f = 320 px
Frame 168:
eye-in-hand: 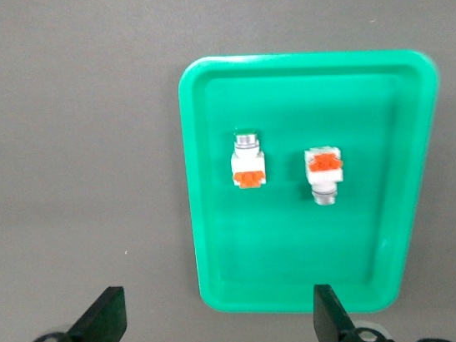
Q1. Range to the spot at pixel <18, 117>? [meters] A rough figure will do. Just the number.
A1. 0.40

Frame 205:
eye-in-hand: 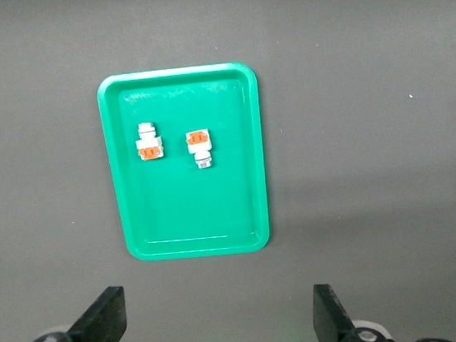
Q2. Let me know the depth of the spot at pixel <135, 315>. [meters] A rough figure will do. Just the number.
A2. 0.66

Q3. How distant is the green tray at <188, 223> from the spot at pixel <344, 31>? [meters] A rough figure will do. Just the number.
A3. 0.43

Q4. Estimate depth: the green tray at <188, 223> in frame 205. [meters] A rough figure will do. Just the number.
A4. 0.61

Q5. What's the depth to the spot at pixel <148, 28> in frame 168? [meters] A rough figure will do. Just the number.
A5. 0.35

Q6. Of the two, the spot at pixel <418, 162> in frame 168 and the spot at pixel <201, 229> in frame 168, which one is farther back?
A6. spot at pixel <201, 229> in frame 168

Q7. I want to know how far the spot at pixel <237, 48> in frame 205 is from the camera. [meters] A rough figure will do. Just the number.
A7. 0.55

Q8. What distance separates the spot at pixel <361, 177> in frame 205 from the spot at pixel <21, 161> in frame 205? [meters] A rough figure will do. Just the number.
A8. 0.62

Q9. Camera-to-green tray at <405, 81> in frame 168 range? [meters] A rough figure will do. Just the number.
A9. 0.34

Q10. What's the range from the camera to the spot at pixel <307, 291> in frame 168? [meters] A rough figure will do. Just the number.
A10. 0.44

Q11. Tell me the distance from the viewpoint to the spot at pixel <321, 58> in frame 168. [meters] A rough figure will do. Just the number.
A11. 0.33

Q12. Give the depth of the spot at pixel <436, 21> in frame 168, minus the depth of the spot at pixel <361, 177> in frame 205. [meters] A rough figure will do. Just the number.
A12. -0.25

